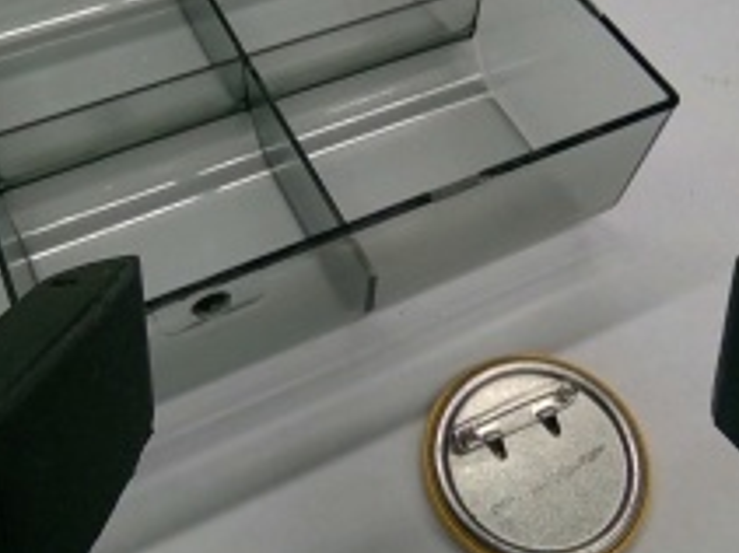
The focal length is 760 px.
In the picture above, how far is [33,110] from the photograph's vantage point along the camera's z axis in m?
0.183

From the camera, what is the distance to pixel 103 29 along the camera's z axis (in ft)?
0.649

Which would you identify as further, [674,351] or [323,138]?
[323,138]

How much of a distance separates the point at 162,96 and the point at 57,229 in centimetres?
3.7

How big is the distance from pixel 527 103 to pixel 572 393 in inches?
2.73

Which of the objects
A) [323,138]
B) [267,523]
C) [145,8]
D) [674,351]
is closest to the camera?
[267,523]

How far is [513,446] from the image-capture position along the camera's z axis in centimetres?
14.6

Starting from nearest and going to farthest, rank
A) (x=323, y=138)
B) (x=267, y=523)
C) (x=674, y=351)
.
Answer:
(x=267, y=523) → (x=674, y=351) → (x=323, y=138)

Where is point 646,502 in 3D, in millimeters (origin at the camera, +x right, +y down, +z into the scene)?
(52, 43, 141)

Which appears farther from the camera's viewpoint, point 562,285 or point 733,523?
point 562,285

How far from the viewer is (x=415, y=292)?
0.150m

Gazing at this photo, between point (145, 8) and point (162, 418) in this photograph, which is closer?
point (162, 418)

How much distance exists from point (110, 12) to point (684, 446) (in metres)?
0.175

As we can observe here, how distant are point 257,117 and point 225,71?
0.012 m

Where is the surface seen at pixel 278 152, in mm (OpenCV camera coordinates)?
(-19, -26, 163)

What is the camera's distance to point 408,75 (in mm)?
190

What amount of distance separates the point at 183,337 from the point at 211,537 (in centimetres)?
4.0

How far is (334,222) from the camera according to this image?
0.143 m

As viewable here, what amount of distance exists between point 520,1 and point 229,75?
0.066m

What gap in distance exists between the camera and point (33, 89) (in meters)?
0.187

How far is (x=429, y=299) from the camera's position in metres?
0.163

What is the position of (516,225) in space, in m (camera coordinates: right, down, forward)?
(0.029, -0.010, 0.147)

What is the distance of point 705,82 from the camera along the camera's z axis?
0.658 ft
